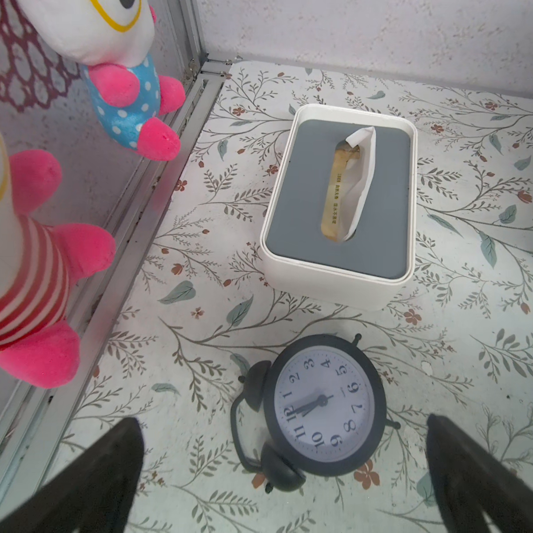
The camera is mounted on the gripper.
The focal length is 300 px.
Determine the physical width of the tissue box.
119mm
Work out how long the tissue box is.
181mm
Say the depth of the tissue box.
221mm
